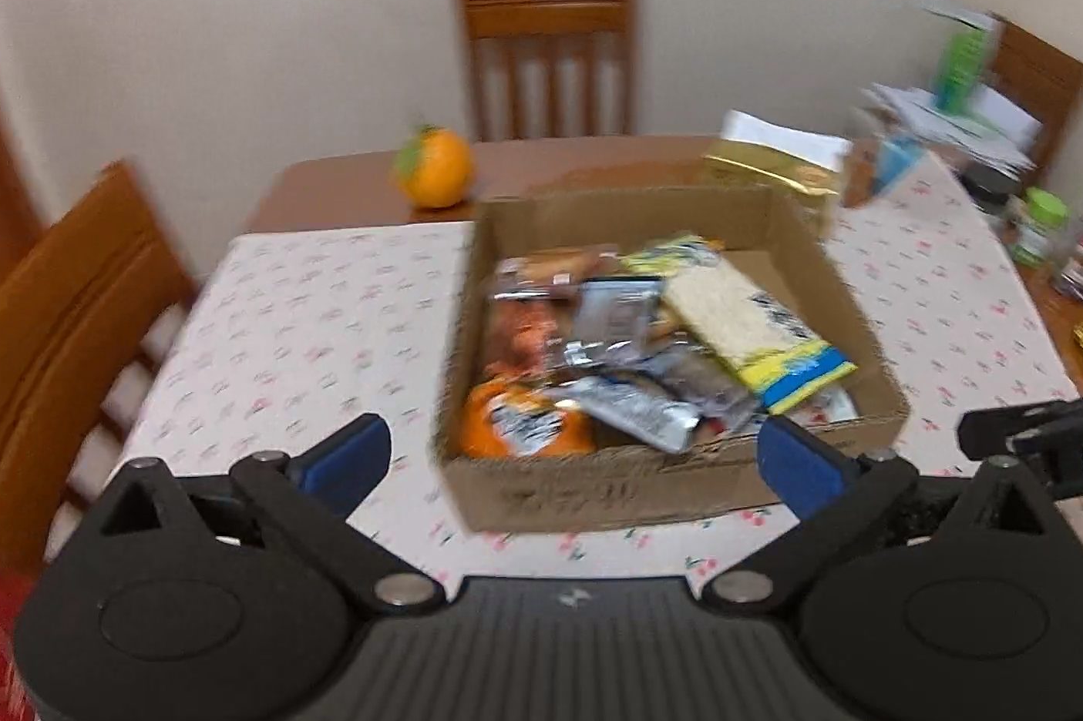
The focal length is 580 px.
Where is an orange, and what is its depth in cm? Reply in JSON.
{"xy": [432, 168], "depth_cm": 54.5}
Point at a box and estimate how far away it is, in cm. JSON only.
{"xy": [818, 189], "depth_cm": 49.9}
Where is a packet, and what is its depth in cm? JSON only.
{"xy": [655, 418], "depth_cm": 28.8}
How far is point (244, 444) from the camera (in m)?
0.354
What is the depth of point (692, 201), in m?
0.469
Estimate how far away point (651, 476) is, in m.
0.275
